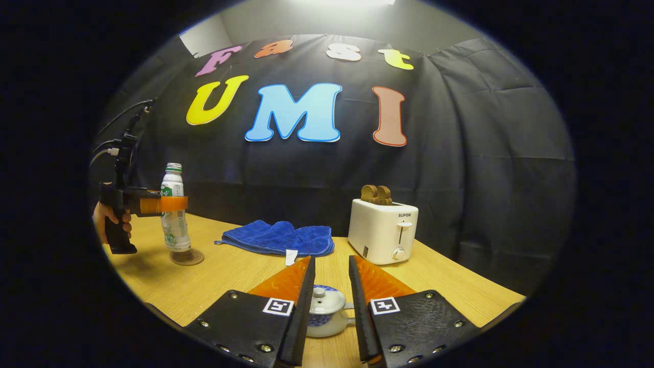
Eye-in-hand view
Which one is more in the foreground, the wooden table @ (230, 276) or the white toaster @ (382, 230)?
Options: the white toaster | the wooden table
the wooden table

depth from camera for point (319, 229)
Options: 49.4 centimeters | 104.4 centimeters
49.4 centimeters

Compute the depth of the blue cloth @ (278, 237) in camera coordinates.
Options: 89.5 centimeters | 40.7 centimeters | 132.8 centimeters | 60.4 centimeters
40.7 centimeters

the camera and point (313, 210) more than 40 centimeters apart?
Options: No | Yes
Yes

